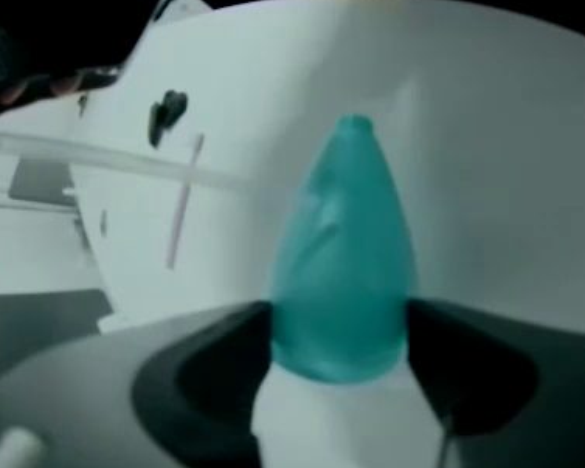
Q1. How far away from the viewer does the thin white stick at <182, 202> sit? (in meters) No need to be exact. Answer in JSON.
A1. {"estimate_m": 0.28}

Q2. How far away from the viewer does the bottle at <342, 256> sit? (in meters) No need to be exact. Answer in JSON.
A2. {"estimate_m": 0.08}

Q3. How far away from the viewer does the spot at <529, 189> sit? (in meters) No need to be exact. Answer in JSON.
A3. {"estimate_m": 0.10}

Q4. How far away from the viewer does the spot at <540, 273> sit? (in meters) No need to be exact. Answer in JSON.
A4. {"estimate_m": 0.10}

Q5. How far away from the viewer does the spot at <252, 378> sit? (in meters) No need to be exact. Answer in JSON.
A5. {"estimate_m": 0.09}

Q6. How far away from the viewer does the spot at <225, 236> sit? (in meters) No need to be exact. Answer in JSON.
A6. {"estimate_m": 0.24}

